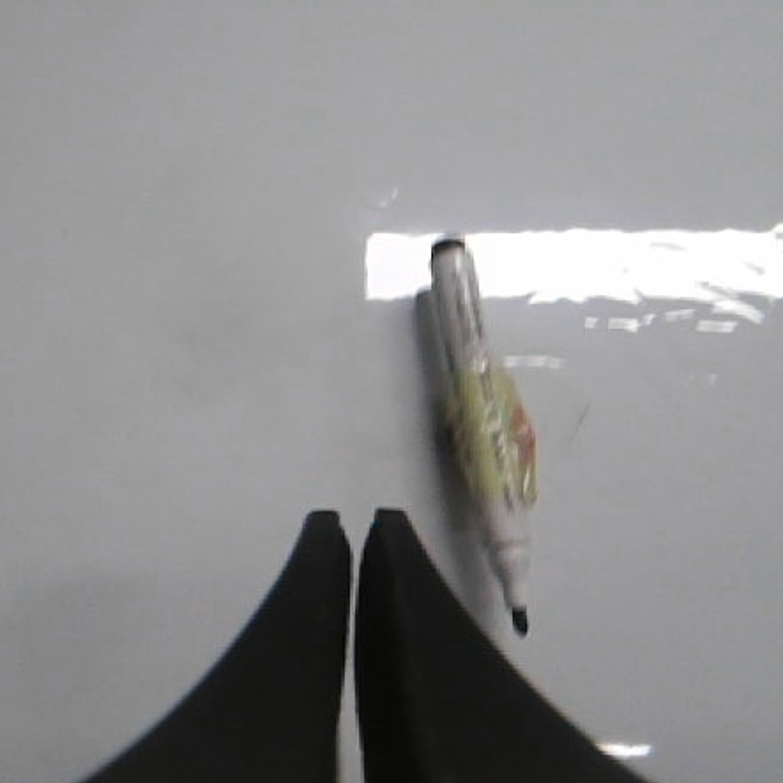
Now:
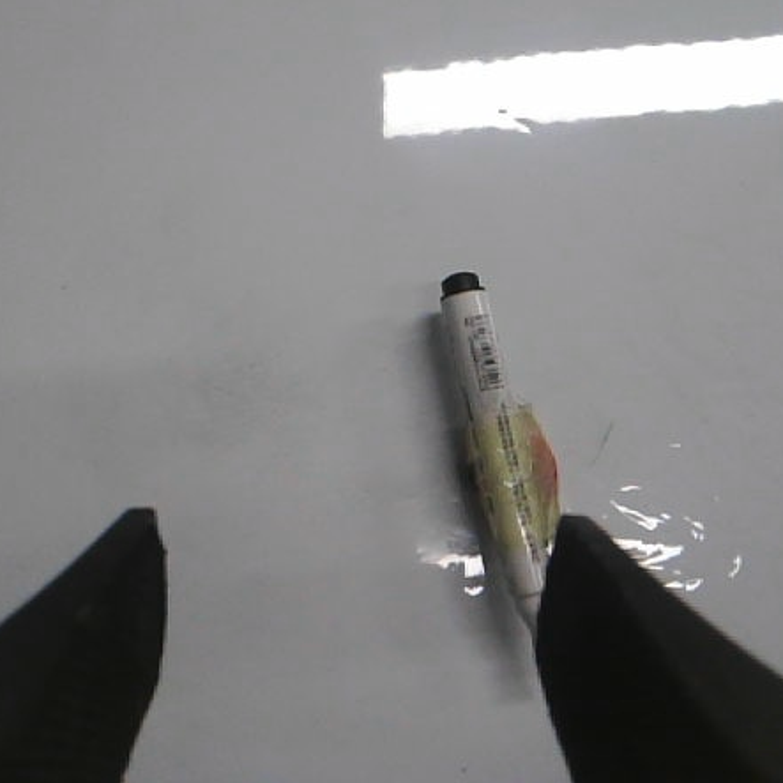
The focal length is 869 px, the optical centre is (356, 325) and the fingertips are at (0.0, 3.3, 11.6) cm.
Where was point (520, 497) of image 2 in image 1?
[498, 447]
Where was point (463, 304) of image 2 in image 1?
[450, 262]
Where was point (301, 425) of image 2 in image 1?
[283, 380]
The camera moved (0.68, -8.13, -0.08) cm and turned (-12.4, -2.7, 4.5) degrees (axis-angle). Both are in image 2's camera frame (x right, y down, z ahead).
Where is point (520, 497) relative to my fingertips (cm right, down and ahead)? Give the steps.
In image 1: (498, 447)
Lens distortion: small
Without the rotation = (498, 447) rotated by (12.4, 2.7, -4.5) degrees = (541, 245)
Disparity in y = 245 - 497 = -252 px
Pixels from centre = 245 - 325 = -80 px
Depth = (focal length × move down - pixels from centre × move ahead) / disparity = (869 × (-8.13) - (-80) × (-0.08)) / (-252) = (-7064.97 - 6.4) / (-252) = -7071.37 / (-252) = 28.1 cm
Right of the camera = (x - centre x) × depth / focal length = (520 - 356) × 28.1 / 869 = 5.3 cm
Down from the camera = (y - centre y) × depth / focal length = (497 - 325) × 28.1 / 869 = 5.6 cm
From the fingertips = (right, down, depth) - fingertips = (5.3, 5.6, 28.1) - (0.0, 3.3, 11.6) = (5.3, 2.3, 16.5) cm
Between the fingers? no
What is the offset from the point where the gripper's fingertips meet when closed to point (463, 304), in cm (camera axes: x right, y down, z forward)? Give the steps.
In image 1: (450, 262)
Lens distortion: small
Without the rotation = (450, 262) rotated by (12.4, 2.7, -4.5) degrees = (483, 57)
Disparity in y = 57 - 304 = -247 px
Pixels from centre = 57 - 325 = -268 px
Depth = (focal length × move down - pixels from centre × move ahead) / disparity = (869 × (-8.13) - (-268) × (-0.08)) / (-247) = (-7064.97 - 21.44) / (-247) = -7086.41 / (-247) = 28.7 cm
Right of the camera = (x - centre x) × depth / focal length = (463 - 356) × 28.7 / 869 = 3.5 cm
Down from the camera = (y - centre y) × depth / focal length = (304 - 325) × 28.7 / 869 = -0.7 cm
From the fingertips = (right, down, depth) - fingertips = (3.5, -0.7, 28.7) - (0.0, 3.3, 11.6) = (3.5, -4.0, 17.1) cm
Between the fingers? no
